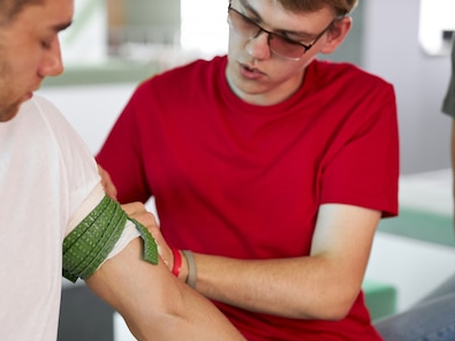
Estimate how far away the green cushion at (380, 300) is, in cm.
279.3
